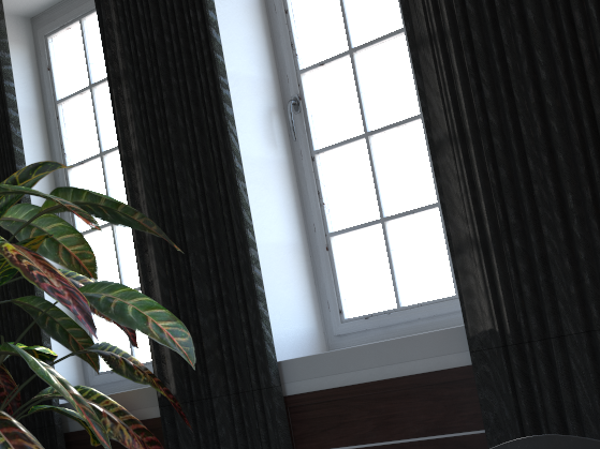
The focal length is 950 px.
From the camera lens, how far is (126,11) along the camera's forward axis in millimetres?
3974

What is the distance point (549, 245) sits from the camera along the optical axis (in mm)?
2793

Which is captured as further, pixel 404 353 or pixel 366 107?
pixel 366 107

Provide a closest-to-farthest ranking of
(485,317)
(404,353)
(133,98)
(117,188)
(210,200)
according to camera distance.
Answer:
1. (485,317)
2. (404,353)
3. (210,200)
4. (133,98)
5. (117,188)

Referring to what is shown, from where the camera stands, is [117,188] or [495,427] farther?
[117,188]

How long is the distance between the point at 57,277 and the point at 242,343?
0.84m

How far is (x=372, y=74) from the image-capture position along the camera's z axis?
3.74 m

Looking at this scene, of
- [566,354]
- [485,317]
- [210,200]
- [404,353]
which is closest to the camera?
[566,354]

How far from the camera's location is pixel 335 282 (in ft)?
12.5

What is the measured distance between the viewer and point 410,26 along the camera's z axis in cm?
311

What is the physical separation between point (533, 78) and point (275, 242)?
132 centimetres

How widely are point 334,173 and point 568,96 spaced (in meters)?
1.28

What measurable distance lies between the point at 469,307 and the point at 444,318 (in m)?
0.53

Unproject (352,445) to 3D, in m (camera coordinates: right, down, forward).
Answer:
(0.19, 0.78, 3.35)

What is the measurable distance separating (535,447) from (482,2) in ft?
5.17

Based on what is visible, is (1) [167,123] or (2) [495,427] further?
(1) [167,123]

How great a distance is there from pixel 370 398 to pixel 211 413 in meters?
0.69

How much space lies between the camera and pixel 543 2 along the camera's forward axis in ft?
9.28

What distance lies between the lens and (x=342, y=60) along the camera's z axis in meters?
3.84

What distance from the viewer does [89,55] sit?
4.81 m

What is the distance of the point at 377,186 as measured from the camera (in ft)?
12.1

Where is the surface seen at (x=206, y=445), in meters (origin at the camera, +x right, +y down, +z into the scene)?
(-0.36, 0.85, 3.69)

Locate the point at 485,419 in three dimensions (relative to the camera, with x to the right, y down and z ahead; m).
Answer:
(0.58, 0.61, 2.94)
